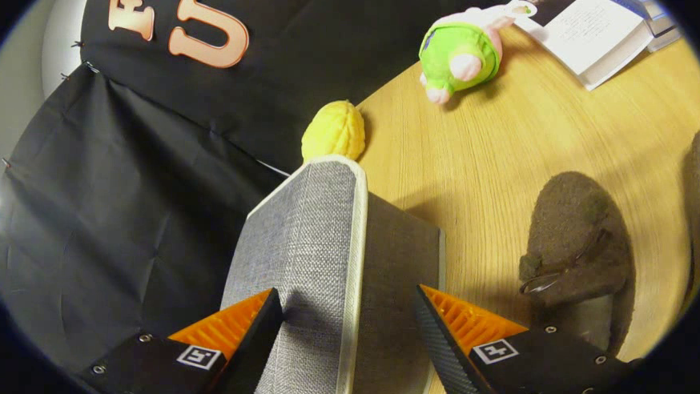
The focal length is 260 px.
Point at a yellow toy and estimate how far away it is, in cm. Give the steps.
Position in the image: (334, 131)
Edge pixels: (304, 132), (365, 130)
Size in pixels = sqrt((365 - 304)^2 + (132 - 130)^2) = 61 px
Real size ≈ 12.7 cm
Distance = focal length * real size / size in pixels = 260 * 12.7 / 61 = 54.1 cm
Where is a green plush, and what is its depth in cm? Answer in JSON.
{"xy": [460, 54], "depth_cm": 26.0}
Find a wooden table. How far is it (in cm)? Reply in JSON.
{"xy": [467, 157], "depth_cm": 31.5}
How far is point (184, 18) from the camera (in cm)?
53.5
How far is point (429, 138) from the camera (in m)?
0.396
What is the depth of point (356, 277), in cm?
14.5
